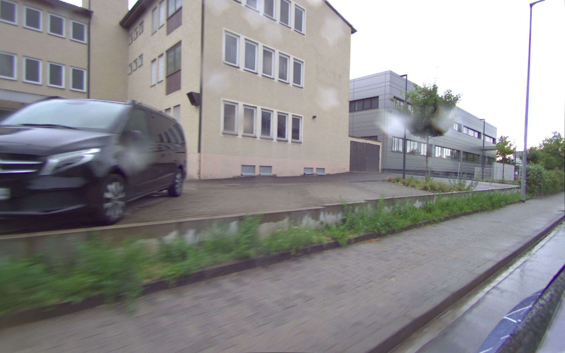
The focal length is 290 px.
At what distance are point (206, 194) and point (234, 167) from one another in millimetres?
7559

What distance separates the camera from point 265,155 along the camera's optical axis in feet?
54.8

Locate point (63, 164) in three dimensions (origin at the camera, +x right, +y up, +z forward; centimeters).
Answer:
(-248, 9, 336)

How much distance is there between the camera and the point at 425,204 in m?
8.73

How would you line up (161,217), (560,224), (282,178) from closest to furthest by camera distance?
(161,217) → (560,224) → (282,178)

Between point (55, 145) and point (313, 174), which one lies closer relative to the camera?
point (55, 145)

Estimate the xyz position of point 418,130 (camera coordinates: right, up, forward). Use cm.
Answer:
(667, 198, 1394)

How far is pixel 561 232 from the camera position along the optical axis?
303 inches

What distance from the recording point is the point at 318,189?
10306 millimetres

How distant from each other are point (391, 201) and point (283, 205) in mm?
3037

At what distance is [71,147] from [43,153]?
28cm

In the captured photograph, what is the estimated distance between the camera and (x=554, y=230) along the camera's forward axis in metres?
8.20

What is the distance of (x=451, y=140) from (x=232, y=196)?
43.3 metres

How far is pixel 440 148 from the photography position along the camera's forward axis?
130 feet

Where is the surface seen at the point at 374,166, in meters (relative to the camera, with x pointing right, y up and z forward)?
(8.14, 0.55, 24.87)

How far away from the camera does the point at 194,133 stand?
14.7 m

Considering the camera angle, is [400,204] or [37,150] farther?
[400,204]

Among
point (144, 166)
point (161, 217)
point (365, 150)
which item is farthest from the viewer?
point (365, 150)

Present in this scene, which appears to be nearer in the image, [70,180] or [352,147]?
[70,180]

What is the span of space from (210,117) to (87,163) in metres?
11.1

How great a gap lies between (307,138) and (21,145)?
16668 millimetres

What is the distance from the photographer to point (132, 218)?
4435mm

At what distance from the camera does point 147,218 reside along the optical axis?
14.3ft
